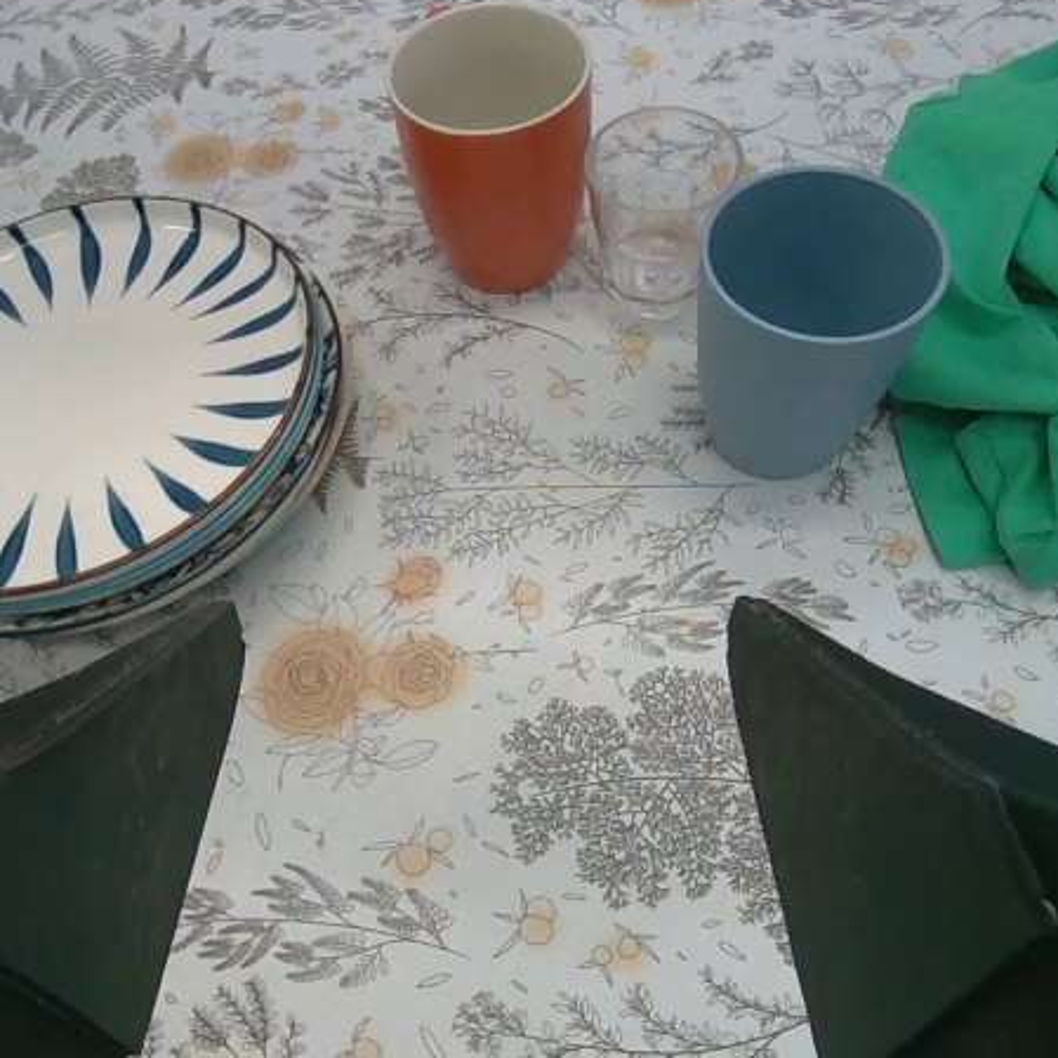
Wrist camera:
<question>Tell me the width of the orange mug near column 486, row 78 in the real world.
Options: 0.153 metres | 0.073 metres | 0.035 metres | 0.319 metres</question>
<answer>0.073 metres</answer>
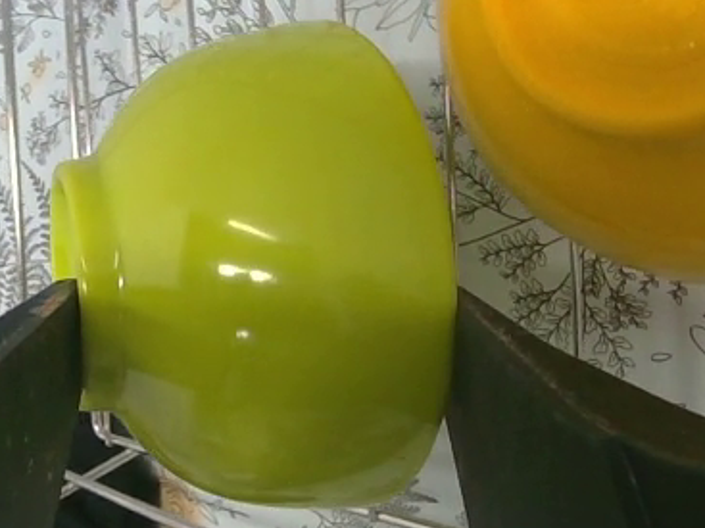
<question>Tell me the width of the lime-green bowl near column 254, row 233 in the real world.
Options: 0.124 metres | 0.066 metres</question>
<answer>0.066 metres</answer>
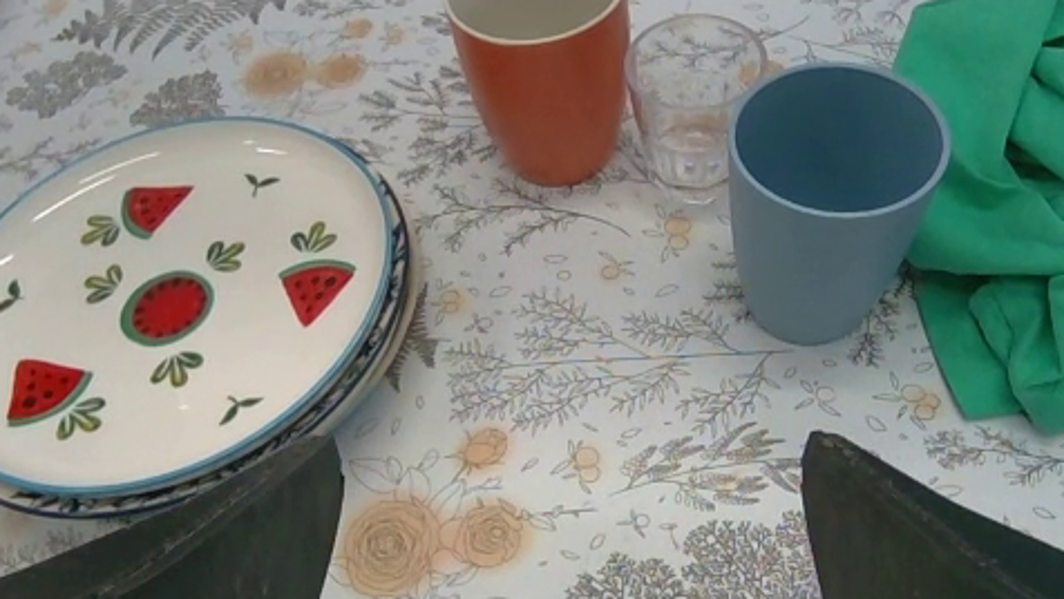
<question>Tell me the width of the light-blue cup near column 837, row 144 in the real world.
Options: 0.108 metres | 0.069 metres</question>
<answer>0.069 metres</answer>
